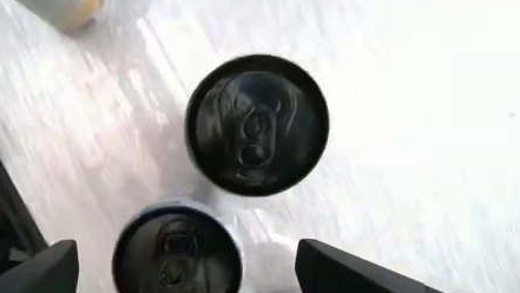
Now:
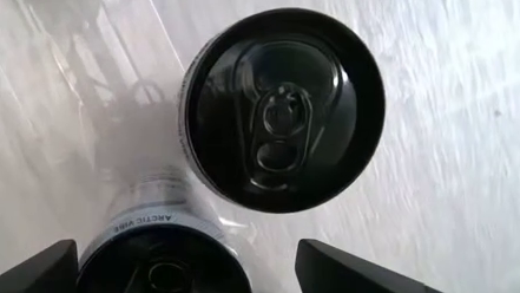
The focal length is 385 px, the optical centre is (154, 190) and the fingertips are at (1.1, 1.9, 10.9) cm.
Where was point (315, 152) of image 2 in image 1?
[280, 151]
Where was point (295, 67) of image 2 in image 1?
[260, 94]
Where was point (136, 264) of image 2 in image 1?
[156, 235]
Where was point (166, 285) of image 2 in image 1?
[178, 250]
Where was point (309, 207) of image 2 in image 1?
[280, 190]
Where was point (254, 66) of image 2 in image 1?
[232, 95]
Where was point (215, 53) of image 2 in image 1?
[205, 88]
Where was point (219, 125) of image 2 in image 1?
[211, 136]
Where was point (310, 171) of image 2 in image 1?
[278, 165]
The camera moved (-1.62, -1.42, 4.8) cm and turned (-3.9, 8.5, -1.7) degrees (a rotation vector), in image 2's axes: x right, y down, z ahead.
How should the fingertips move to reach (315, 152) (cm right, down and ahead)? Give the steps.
In image 1: (280, 151)
Lens distortion: small
Corrected for the turn = (280, 151) rotated by (3.9, -8.5, 1.7) degrees = (222, 129)
Parallax in x = 222 - 315 = -93 px
Pixels from centre = 222 - 154 = 68 px
Depth = (focal length * move right - pixels from centre * move ahead) / parallax = (385 * (-1.62) - 68 * 4.8) / (-93) = (-623.7 - 326.4) / (-93) = -950.1 / (-93) = 10.2 cm
Right of the camera = (x - centre x) * depth / focal length = (315 - 154) * 10.2 / 385 = 4.3 cm
Down from the camera = (y - centre y) * depth / focal length = (152 - 190) * 10.2 / 385 = -1.0 cm
From the fingertips = (right, down, depth) - fingertips = (4.3, -1.0, 10.2) - (1.1, 1.9, 10.9) = (3.2, -2.9, -0.7) cm
Between the fingers? no
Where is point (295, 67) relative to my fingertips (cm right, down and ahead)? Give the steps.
In image 1: (260, 94)
Lens distortion: small
Corrected for the turn = (260, 94) rotated by (3.9, -8.5, 1.7) degrees = (205, 71)
Parallax in x = 205 - 295 = -90 px
Pixels from centre = 205 - 154 = 51 px
Depth = (focal length * move right - pixels from centre * move ahead) / parallax = (385 * (-1.62) - 51 * 4.8) / (-90) = (-623.7 - 244.8) / (-90) = -868.5 / (-90) = 9.7 cm
Right of the camera = (x - centre x) * depth / focal length = (295 - 154) * 9.7 / 385 = 3.6 cm
Down from the camera = (y - centre y) * depth / focal length = (67 - 190) * 9.7 / 385 = -3.1 cm
From the fingertips = (right, down, depth) - fingertips = (3.6, -3.1, 9.7) - (1.1, 1.9, 10.9) = (2.5, -5.0, -1.2) cm
Between the fingers? no
